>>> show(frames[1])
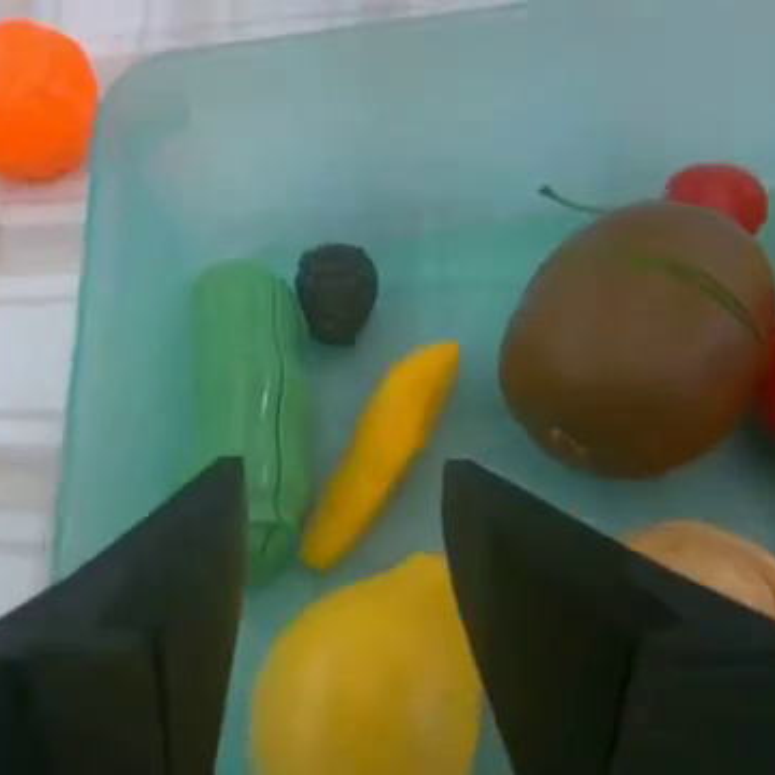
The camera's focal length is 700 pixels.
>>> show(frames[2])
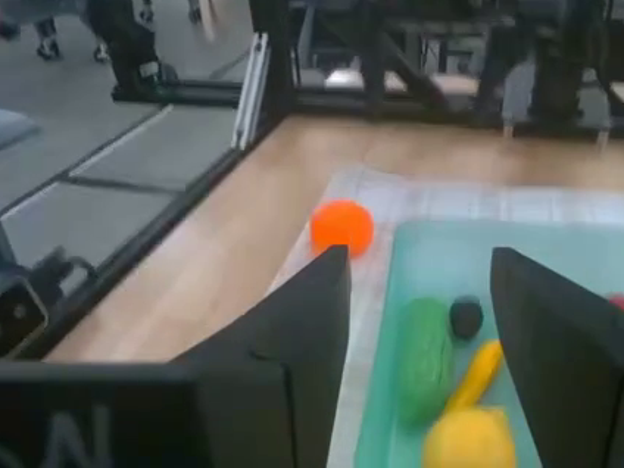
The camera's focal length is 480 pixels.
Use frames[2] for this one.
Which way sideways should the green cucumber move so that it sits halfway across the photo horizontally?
left
